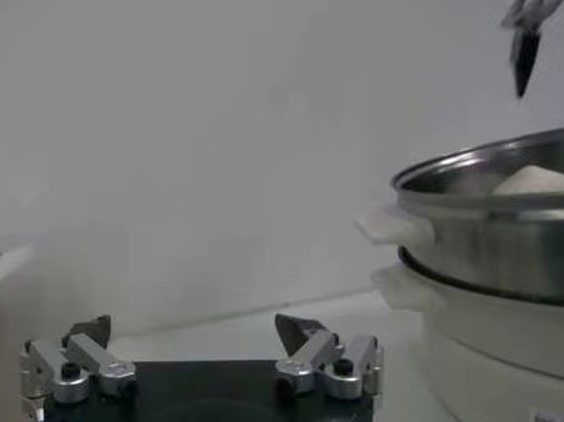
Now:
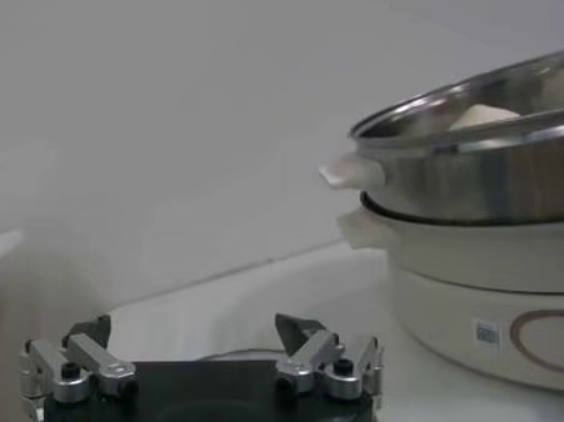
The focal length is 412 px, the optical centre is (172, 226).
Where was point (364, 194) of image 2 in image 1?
[403, 249]
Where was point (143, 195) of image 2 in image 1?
[160, 224]
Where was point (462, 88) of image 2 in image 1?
[516, 145]
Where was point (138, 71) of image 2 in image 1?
[168, 98]
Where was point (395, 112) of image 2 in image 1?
[442, 164]
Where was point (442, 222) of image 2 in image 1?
[499, 294]
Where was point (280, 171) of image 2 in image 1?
[305, 213]
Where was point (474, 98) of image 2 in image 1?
[528, 157]
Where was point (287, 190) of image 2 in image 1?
[310, 233]
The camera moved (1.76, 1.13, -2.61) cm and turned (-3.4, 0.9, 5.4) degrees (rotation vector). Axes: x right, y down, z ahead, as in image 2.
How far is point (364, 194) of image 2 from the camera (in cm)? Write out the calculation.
Match in image 1: (403, 249)
Lens distortion: small
With the camera's turn undone = (403, 249) rotated by (3.4, -0.9, -5.4) degrees = (395, 203)
Disparity in x = 395 - 364 = 31 px
Pixels from centre = 395 - 172 = 223 px
Depth = (focal length · move right - pixels from centre · move ahead) / disparity = (412 · 1.76 - 223 · (-2.61)) / 31 = (725.12 - (-582.03)) / 31 = 1307.15 / 31 = 42.2 cm
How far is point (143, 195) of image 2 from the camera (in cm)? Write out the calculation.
Match in image 1: (160, 224)
Lens distortion: small
With the camera's turn undone = (160, 224) rotated by (3.4, -0.9, -5.4) degrees = (152, 201)
Disparity in x = 152 - 143 = 9 px, too small to triangulate
Depth by eye ≈ 72.1 cm
